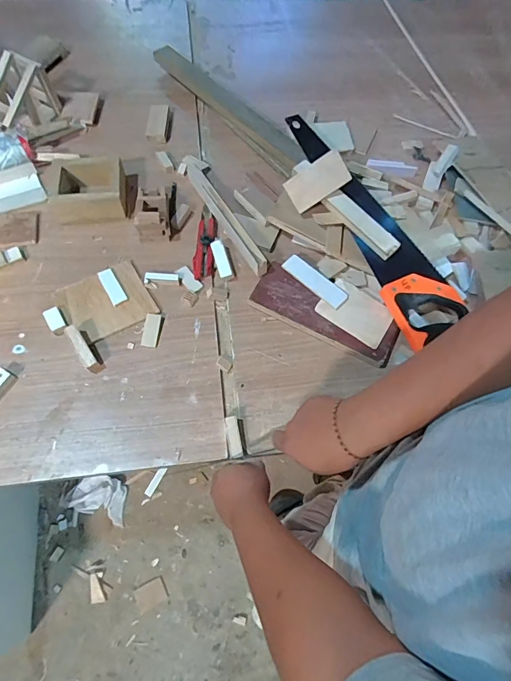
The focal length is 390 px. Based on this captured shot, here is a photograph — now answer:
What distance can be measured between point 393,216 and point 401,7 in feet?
2.587

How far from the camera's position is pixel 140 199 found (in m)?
0.694

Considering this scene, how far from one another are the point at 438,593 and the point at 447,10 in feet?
4.447

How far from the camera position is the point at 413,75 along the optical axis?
0.971 metres

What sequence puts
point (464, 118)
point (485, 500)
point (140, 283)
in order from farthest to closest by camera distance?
point (464, 118)
point (140, 283)
point (485, 500)

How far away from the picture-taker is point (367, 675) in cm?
25.2

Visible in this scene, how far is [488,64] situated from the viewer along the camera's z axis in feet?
3.366

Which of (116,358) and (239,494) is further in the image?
(116,358)

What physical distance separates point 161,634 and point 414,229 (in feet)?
3.950

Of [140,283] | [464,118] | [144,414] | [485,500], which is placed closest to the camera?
[485,500]

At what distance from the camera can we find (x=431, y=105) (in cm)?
92.9

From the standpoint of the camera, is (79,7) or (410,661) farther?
(79,7)

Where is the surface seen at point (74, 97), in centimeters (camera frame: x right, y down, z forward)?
(-39.8, -53.3, 85.8)

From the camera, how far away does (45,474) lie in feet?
1.761

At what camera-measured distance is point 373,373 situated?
624 millimetres

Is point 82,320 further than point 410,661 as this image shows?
Yes

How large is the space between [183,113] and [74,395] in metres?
0.657

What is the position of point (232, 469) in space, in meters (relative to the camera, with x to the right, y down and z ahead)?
(-0.031, 0.170, 0.516)

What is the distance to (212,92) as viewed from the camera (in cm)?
86.6

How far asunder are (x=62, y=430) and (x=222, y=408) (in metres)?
0.232

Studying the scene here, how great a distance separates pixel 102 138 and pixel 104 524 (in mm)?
1048

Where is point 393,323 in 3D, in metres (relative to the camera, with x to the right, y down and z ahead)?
(0.227, -0.028, 0.642)

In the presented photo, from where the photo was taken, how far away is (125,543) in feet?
3.824
